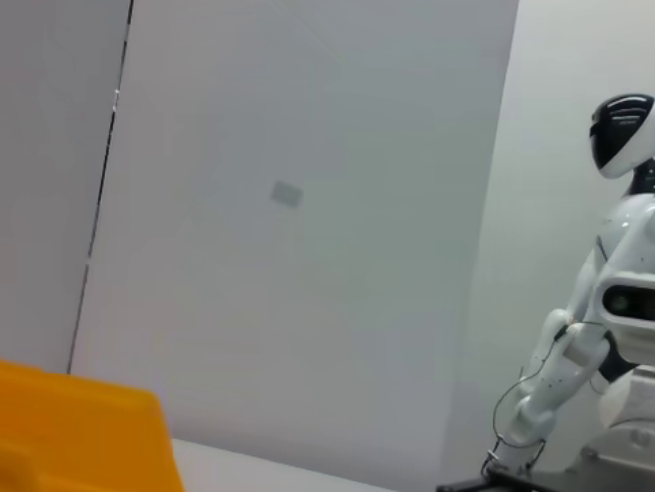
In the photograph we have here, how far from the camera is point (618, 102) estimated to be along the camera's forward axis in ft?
6.757

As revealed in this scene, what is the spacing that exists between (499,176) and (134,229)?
1943 millimetres

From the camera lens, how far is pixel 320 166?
0.860 meters

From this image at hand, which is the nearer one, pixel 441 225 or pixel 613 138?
pixel 441 225

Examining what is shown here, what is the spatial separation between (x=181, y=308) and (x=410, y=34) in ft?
1.226

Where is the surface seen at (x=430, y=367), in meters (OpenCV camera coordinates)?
(0.105, 0.123, 0.844)

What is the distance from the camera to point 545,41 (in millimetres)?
2620

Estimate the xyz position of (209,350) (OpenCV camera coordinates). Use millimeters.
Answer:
(-126, 111, 886)

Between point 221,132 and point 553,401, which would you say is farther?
point 553,401

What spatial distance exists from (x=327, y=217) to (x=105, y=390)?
39.1 centimetres

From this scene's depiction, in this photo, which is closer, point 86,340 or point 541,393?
point 86,340

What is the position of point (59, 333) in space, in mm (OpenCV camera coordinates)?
(-281, 91, 882)

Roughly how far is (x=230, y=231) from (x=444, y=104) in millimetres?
259

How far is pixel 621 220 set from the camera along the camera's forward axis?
197.8cm

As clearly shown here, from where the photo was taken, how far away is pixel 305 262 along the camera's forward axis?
865 mm

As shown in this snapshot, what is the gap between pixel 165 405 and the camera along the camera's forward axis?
35.25 inches

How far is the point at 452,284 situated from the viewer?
0.838 m

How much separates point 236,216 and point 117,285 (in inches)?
5.96

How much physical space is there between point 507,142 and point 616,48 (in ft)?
1.428

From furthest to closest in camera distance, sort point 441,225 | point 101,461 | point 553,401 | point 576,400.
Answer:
1. point 576,400
2. point 553,401
3. point 441,225
4. point 101,461

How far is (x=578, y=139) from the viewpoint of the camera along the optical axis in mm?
2611

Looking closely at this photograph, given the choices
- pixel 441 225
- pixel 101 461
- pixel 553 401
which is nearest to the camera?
pixel 101 461

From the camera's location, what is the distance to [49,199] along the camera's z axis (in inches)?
32.11
